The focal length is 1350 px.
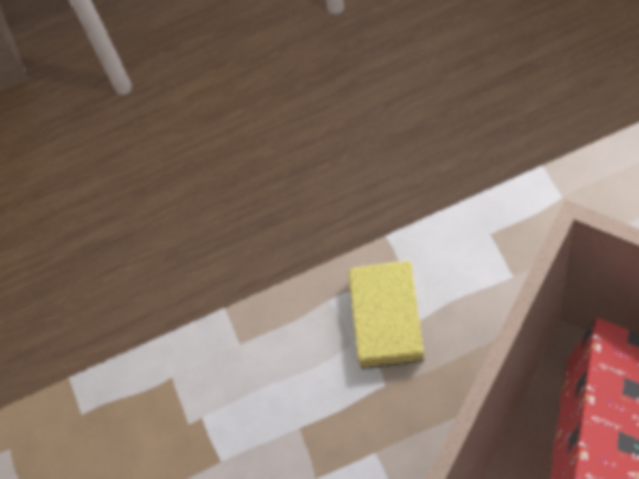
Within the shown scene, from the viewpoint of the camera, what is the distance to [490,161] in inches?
83.46

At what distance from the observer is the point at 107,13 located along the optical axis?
2.32 metres

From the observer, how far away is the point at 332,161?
2153 mm

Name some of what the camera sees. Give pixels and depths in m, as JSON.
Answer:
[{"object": "sponge", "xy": [385, 315], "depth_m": 1.205}]

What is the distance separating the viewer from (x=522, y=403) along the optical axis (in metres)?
1.18

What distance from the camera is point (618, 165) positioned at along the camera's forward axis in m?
1.27

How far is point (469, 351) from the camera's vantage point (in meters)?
1.21
